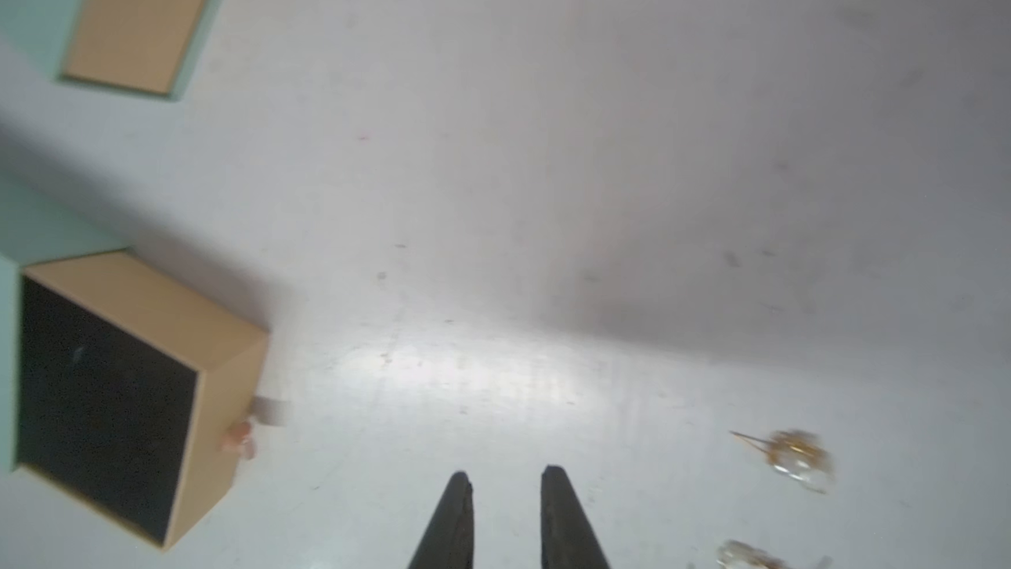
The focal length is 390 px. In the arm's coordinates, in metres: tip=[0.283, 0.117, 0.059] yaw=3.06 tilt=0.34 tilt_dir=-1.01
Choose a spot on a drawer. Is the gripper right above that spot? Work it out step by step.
Drawer: at (100, 386)
Spot straight below the gripper: (507, 388)
Offset right in the picture ≈ -0.159 m
Offset up in the picture ≈ -0.007 m
Picture right, in the arm's axes = (cos(yaw), sin(yaw)) = (cos(3.06), sin(3.06)) = (-0.997, 0.082)
Picture up, in the arm's axes = (-sin(yaw), cos(yaw)) = (-0.082, -0.997)
Move = offset right × picture right + offset up × picture up = -0.159 × (-0.997, 0.082) + (-0.007) × (-0.082, -0.997) = (0.159, -0.006) m
Goal = tip + move = (0.283, 0.117) + (0.159, -0.006) = (0.442, 0.111) m
Distance to move = √(0.159² + (-0.006)²) = 0.159 m
Lined up (within 0.02 m)? 0.159 ≥ 0.02, so no
